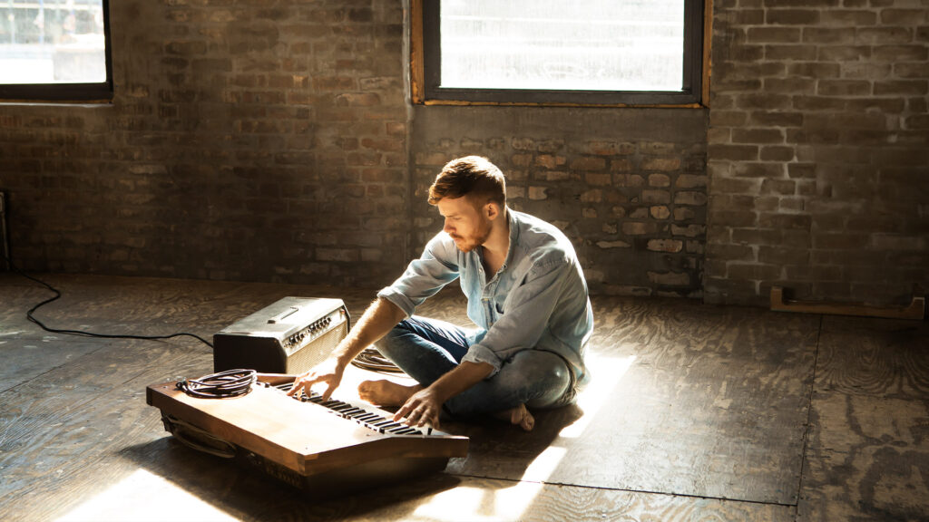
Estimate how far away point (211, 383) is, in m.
2.967
